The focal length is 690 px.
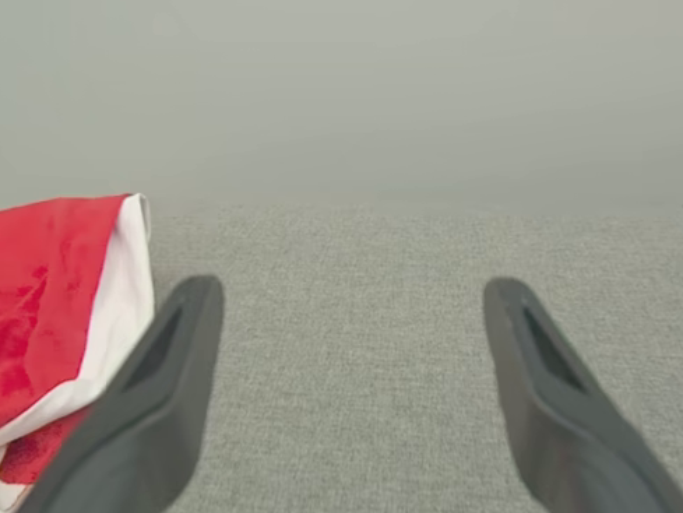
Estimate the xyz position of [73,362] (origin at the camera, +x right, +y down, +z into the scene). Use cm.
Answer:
(-10.7, 4.3, 27.6)

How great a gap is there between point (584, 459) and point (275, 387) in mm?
220

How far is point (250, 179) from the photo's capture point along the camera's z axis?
0.777 metres

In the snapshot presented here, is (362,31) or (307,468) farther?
(362,31)

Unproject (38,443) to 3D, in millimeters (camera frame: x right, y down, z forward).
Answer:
(-111, 69, 255)

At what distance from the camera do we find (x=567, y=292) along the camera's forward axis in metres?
0.331

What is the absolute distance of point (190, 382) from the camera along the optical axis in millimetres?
87

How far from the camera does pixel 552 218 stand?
0.414 m

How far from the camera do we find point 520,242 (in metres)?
0.384

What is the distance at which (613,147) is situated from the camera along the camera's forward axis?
684mm

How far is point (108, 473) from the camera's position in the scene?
0.243 ft

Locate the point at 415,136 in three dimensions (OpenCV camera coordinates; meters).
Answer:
(0.079, -0.126, 0.718)

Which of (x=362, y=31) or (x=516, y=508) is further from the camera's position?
(x=362, y=31)

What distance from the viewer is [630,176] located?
0.696 m

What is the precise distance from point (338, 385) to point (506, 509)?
8.6 centimetres

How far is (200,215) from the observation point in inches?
17.04

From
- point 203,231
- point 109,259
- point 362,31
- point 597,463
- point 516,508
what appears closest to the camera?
point 597,463

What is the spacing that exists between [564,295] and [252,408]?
160 millimetres

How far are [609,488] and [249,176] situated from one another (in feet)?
2.397

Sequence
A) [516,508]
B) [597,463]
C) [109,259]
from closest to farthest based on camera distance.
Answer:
[597,463] < [516,508] < [109,259]

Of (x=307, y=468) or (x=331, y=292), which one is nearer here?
(x=307, y=468)

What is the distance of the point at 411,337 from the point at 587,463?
0.234m

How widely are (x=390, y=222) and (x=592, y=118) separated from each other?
359 millimetres
